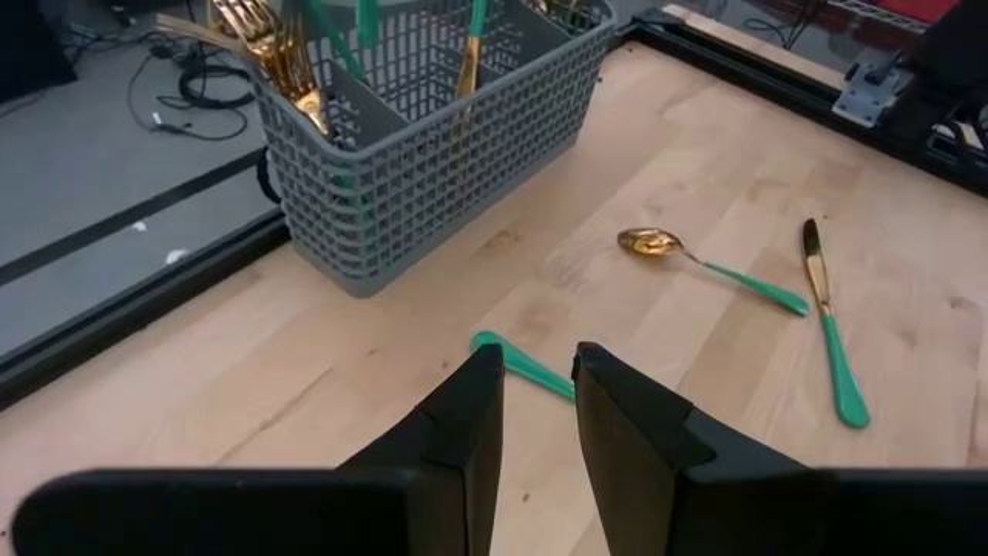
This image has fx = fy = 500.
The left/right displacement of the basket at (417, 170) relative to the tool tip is 2.5 in to the left.
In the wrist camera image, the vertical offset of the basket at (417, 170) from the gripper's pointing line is 0.5 in up.
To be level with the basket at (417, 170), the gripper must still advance 9.5 in.
